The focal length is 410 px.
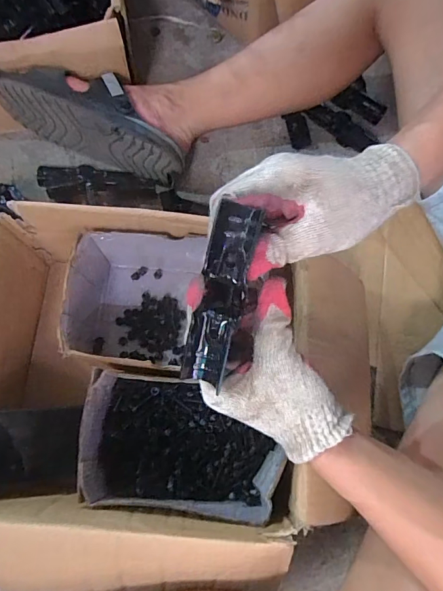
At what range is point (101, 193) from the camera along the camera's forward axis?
0.577 metres

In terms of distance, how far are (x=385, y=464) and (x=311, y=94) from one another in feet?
1.581

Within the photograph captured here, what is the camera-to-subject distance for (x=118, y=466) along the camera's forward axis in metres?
0.424

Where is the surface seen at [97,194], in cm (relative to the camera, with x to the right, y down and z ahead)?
(-17.6, -14.4, 58.0)

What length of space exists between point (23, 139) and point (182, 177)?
0.247 meters

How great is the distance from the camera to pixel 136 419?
1.468 ft

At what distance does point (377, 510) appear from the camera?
0.284m

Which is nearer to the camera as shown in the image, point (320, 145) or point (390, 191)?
point (390, 191)

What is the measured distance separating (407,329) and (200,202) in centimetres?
33.3

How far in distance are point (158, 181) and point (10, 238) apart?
222 millimetres

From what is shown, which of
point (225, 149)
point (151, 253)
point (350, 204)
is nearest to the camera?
point (350, 204)

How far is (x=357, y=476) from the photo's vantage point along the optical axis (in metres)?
0.287

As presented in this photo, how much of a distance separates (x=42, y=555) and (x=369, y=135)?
0.670 metres

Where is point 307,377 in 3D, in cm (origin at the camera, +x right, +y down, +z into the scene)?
(6.2, 5.9, 29.5)

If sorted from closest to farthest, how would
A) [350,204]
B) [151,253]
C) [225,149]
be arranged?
[350,204], [151,253], [225,149]

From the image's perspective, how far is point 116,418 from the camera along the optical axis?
1.451ft

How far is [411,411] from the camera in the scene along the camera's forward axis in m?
0.489

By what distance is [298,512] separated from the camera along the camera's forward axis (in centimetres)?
34.8

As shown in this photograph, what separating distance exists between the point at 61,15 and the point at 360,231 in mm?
510

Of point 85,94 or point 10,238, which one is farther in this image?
point 85,94

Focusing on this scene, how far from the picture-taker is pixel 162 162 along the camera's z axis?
53.7cm

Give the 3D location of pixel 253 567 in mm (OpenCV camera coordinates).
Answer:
(28, 238, 357)

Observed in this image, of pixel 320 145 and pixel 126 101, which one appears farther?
pixel 320 145
